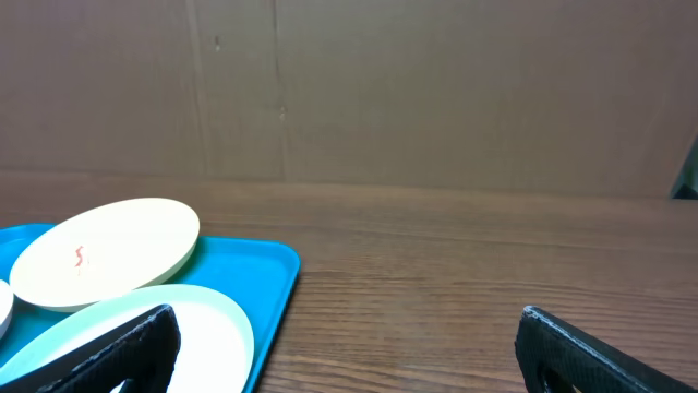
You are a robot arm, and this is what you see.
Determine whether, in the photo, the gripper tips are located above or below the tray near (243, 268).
below
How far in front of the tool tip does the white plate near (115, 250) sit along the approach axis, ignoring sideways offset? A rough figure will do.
0.28 metres
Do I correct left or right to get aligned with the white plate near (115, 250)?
left
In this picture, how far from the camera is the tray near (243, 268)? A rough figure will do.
0.41 metres
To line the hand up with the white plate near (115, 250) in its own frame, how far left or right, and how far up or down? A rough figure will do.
0.28 metres left, 0.17 metres down
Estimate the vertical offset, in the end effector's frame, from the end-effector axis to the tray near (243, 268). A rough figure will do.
0.17 metres down
